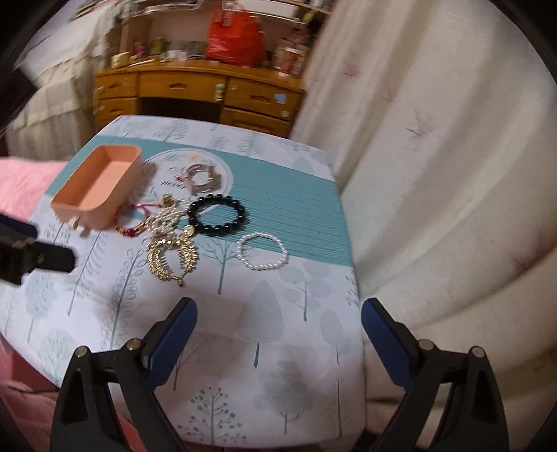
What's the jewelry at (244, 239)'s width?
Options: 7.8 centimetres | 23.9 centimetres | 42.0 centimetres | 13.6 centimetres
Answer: 7.8 centimetres
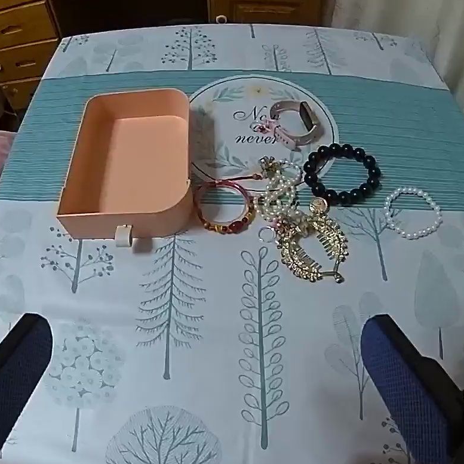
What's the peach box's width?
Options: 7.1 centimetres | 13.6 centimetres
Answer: 13.6 centimetres
